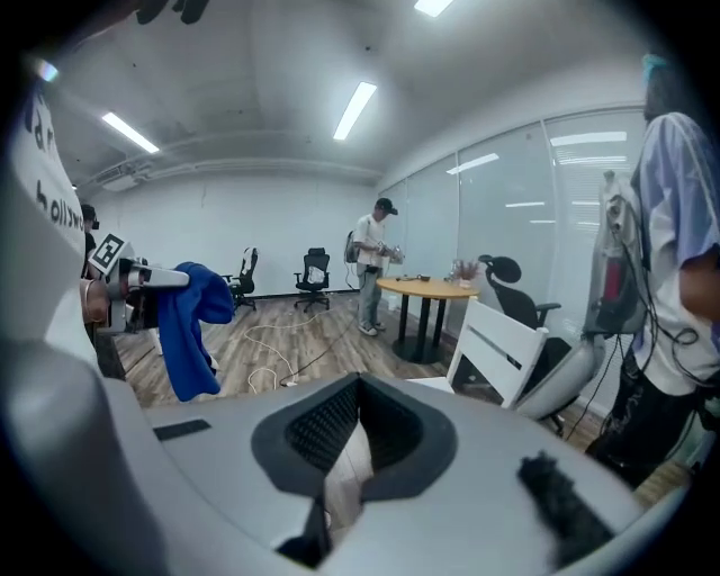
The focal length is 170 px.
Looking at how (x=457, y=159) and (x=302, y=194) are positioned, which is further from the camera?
(x=302, y=194)

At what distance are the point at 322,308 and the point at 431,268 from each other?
1.96 m

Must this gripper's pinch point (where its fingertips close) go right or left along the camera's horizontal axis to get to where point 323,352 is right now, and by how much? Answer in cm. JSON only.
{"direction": "left", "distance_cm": 40.7}

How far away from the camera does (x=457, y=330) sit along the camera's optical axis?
2.01 m

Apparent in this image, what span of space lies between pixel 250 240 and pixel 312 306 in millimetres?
1904

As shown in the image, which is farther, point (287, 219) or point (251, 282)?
point (287, 219)

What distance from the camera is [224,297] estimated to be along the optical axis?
26.7 cm

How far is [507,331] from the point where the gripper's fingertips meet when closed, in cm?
56.7

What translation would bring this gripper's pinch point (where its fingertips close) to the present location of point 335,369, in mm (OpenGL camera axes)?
(-238, -672, -1348)

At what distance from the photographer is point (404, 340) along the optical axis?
1949mm

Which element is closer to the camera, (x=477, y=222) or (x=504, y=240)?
(x=504, y=240)

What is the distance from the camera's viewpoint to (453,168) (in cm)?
174.4

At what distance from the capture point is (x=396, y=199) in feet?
9.77

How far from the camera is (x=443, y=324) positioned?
2.22 m

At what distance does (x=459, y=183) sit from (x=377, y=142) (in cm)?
186.8

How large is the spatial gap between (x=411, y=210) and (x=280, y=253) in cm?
269.2

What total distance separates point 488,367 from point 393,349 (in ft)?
4.44

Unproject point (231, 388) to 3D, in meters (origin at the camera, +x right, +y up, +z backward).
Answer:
(-1.068, -0.800, -1.053)

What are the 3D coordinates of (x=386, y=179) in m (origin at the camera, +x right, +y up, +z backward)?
(0.508, 2.371, -3.213)

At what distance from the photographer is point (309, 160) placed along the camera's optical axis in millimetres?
2786

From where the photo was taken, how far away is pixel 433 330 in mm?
2217

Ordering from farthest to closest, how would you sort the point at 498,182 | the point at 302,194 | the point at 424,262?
the point at 302,194, the point at 424,262, the point at 498,182

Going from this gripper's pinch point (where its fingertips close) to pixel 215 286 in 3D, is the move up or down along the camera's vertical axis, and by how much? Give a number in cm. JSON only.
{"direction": "up", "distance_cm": 6.0}

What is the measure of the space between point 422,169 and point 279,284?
347.0 cm

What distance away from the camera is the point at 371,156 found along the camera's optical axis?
2964mm

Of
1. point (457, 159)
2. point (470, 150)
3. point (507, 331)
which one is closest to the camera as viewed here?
point (507, 331)

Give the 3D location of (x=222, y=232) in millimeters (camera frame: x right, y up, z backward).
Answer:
(-2862, 1185, -2765)
